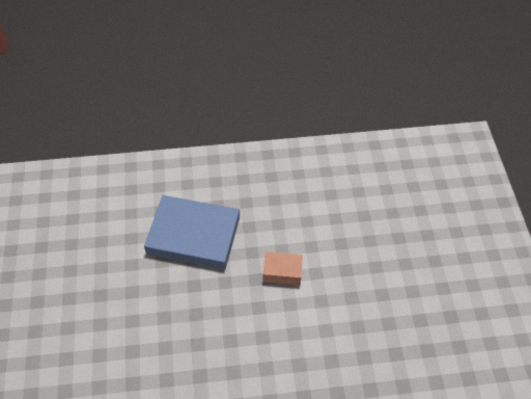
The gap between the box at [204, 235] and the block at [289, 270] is 0.04 m.
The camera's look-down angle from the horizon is 57°.
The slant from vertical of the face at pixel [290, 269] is 90°.
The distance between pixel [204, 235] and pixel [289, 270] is 0.11 m.
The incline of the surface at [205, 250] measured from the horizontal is 0°.
